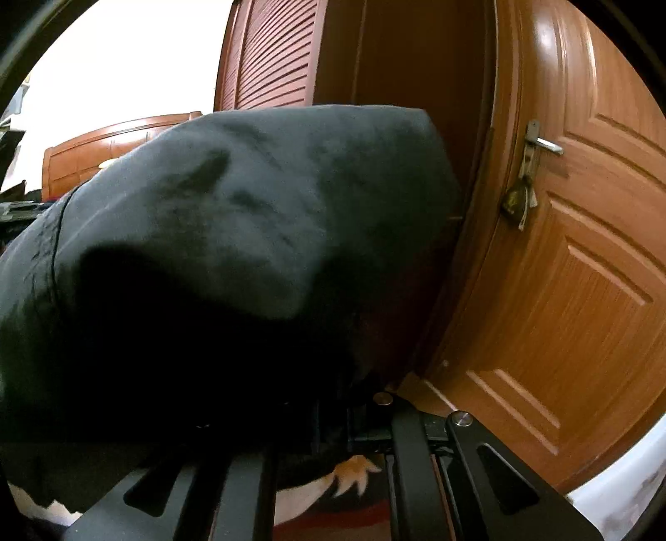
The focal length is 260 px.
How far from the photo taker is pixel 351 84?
1.116 ft

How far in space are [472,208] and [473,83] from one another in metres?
0.359

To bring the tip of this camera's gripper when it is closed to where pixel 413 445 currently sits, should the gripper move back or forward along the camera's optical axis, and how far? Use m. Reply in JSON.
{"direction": "back", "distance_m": 0.069}

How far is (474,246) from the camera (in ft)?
2.236

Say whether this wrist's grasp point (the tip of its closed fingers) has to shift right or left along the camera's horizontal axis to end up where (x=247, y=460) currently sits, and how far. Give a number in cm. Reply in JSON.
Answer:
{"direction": "left", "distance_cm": 2.5}

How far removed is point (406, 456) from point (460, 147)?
26.44 inches

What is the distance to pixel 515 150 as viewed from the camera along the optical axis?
20.35 inches

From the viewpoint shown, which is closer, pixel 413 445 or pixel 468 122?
pixel 413 445

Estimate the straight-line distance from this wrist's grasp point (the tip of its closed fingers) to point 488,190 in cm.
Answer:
68.9

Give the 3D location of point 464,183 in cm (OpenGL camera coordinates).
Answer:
(34.5, 26.0, -59.6)

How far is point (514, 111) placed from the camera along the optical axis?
465mm

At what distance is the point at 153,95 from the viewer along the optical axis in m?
1.108

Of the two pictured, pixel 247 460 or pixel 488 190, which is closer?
pixel 247 460

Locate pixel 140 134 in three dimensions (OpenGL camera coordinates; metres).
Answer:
(-1.394, 1.054, -1.239)

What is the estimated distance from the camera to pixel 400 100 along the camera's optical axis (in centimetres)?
39.6

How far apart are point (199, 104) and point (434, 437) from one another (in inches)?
82.56

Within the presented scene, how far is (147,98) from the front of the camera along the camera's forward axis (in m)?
1.090

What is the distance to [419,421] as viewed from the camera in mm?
70

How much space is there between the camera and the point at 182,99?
4.133 feet

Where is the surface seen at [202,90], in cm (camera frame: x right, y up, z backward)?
(-95.1, 136.5, -130.1)

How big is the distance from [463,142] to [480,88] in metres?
0.178

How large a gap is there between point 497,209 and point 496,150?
0.172 m

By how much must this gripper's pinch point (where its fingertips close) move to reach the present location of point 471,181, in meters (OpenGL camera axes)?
(0.376, 0.310, -0.479)

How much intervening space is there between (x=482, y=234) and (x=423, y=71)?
18.70 inches
